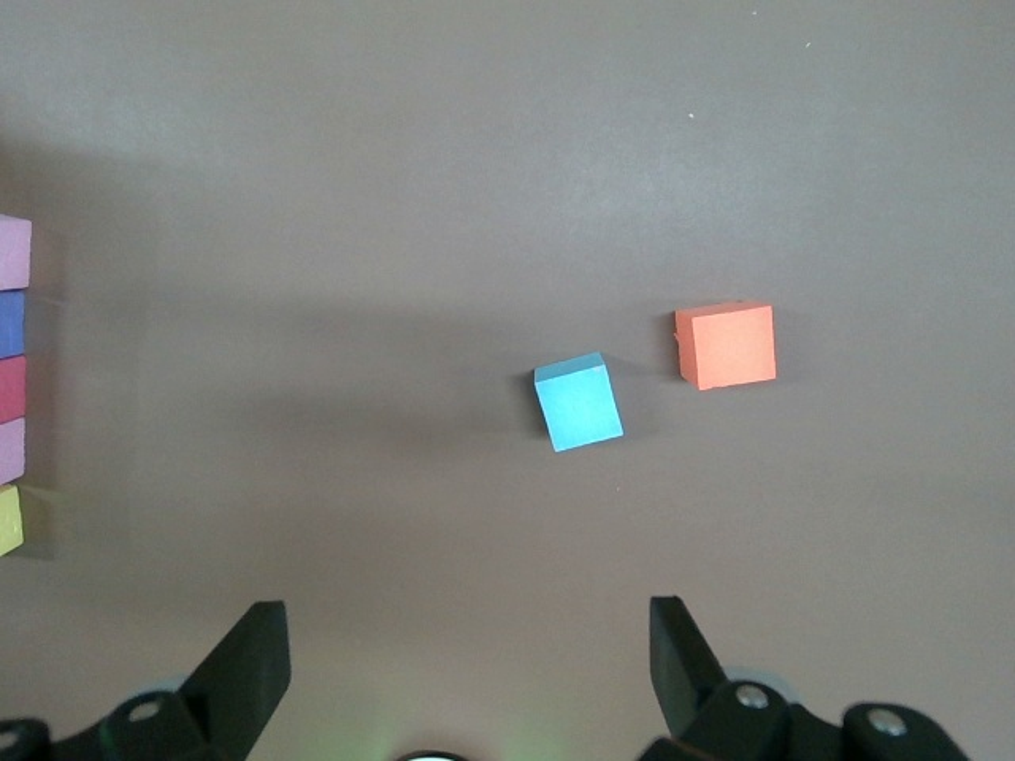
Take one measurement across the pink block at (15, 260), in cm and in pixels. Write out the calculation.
Real size ≈ 6.2 cm
Edges: (15, 217), (15, 289)
Size in pixels = 289 - 217 = 72 px
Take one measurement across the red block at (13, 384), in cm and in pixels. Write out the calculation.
Real size ≈ 5.8 cm
Edges: (13, 357), (13, 419)
Size in pixels = 419 - 357 = 62 px
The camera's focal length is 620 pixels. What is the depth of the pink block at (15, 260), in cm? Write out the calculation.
Depth = focal length · real size / size in pixels = 620 · 6.2 / 72 = 53.4 cm
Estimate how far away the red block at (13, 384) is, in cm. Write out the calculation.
Depth = focal length · real size / size in pixels = 620 · 5.8 / 62 = 58.0 cm
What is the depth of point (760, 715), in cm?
9.9
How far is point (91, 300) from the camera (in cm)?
55.0
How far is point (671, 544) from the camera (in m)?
0.573
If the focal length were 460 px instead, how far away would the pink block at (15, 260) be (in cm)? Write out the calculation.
Depth = focal length · real size / size in pixels = 460 · 6.2 / 72 = 39.6 cm
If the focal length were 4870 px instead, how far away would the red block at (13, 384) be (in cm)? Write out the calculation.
Depth = focal length · real size / size in pixels = 4870 · 5.8 / 62 = 455.6 cm
